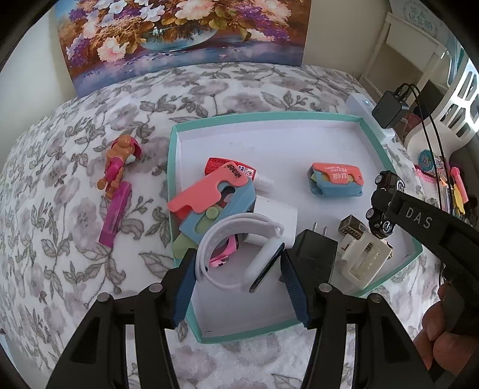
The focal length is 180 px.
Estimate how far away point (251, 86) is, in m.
0.277
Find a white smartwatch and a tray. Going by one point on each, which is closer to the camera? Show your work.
White smartwatch: at (240, 223), depth ≈ 12.6 cm
Tray: at (280, 143), depth ≈ 22.5 cm
Compare the depths: 12.6 < 22.5
Closer: white smartwatch
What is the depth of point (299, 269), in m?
0.088
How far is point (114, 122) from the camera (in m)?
0.241
